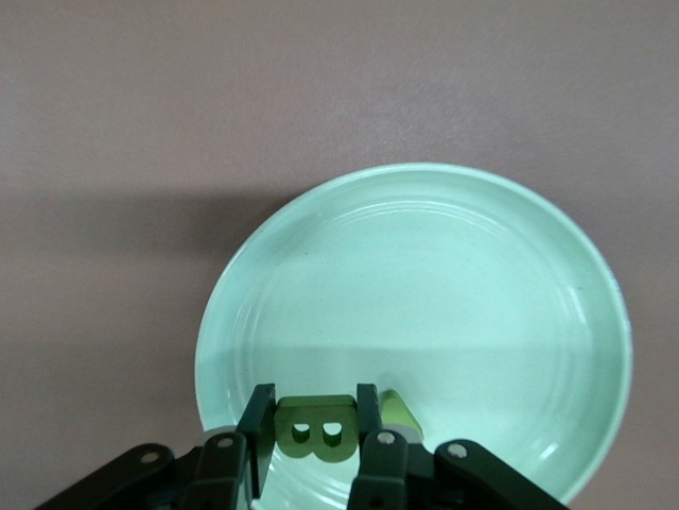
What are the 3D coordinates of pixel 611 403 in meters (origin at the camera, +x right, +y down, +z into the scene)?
(0.124, 0.067, 0.187)

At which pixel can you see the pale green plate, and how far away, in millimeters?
(467,276), 197 millimeters

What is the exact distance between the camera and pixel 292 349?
20.3 centimetres

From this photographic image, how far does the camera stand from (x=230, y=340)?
0.192 meters

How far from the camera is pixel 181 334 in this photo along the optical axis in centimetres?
20.5

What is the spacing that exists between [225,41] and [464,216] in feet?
0.431

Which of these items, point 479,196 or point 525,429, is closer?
point 479,196

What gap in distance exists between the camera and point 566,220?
170 millimetres

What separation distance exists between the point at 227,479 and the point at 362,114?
0.152 m

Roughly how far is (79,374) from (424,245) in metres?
0.186

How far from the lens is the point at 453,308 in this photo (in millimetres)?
200

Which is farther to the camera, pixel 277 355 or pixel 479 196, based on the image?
pixel 277 355

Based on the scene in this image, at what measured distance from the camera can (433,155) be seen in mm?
189

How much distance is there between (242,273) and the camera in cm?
18.0

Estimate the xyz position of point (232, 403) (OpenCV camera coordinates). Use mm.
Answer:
(-53, 71, 197)

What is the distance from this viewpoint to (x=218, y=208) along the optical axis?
0.193 meters

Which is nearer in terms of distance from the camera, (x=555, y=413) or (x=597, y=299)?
(x=597, y=299)

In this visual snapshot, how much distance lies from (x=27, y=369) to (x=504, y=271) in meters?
0.244
